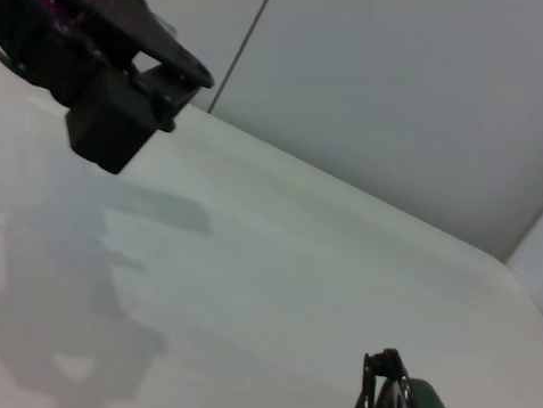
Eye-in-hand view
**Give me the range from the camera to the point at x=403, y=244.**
Approximately 0.711 metres.

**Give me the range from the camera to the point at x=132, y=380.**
Approximately 0.334 metres.

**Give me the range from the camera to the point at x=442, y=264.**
Approximately 0.721 metres.

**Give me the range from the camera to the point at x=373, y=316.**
Approximately 0.532 metres.

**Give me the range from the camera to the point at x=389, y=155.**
Approximately 0.745 metres.

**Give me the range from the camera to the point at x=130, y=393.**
Approximately 0.326 metres.

